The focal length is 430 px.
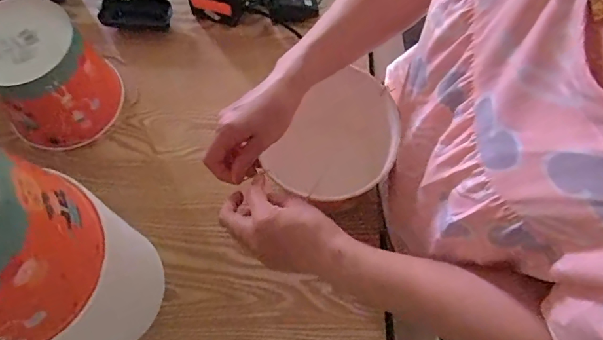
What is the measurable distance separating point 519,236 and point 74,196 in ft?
1.10

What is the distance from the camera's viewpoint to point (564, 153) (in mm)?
253

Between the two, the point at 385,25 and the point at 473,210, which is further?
the point at 385,25

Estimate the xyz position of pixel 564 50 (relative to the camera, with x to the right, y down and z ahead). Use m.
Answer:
(0.148, -0.068, 0.251)

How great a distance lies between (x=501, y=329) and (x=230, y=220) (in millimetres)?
254

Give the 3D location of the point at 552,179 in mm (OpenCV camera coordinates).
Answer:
(149, 6, 262)

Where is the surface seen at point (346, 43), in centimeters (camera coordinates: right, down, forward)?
(4.5, -12.7, 44.0)

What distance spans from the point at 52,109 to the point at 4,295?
13.80 inches

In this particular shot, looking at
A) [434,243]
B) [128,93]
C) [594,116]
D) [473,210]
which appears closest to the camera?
[594,116]

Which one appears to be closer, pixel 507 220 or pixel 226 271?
pixel 507 220

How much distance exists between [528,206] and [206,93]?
485 mm

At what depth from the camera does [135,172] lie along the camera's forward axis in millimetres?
585

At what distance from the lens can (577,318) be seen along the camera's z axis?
0.923ft

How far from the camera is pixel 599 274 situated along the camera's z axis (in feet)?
0.82

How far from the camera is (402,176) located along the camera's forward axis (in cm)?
46.6

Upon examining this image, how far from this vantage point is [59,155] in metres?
0.57

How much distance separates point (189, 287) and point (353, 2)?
38.0 centimetres

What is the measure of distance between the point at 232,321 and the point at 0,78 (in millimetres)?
388

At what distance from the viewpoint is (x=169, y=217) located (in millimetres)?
567

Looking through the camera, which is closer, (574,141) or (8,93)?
(574,141)

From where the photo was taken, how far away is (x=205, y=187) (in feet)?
1.93

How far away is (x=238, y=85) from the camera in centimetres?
65.4

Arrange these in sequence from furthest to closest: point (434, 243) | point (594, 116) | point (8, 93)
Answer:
point (8, 93) → point (434, 243) → point (594, 116)
